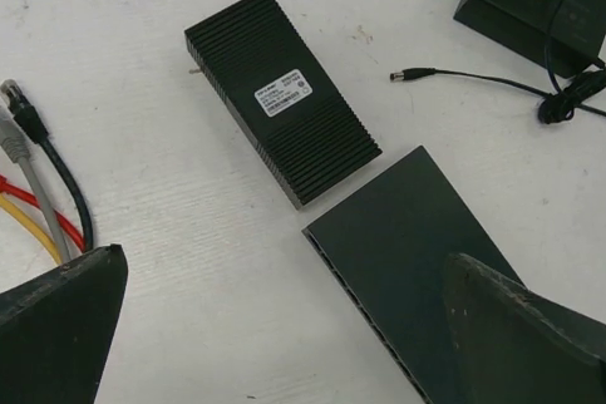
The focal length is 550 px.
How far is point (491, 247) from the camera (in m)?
0.37
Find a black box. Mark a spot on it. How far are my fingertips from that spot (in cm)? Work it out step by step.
Where the fingertips would meet: at (281, 261), depth: about 14.9 cm
Black box: at (282, 99), depth: about 36.2 cm
Forward = object depth - fingertip depth = 36.2 - 14.9 = 21.3 cm
Right of the fingertips: about -0.7 cm
Down from the fingertips: about -8.4 cm
Distance = sqrt(forward^2 + right^2 + down^2) = sqrt(21.3^2 + (-0.7)^2 + (-8.4)^2) = 22.9 cm
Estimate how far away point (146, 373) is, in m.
0.34
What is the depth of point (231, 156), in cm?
37.5
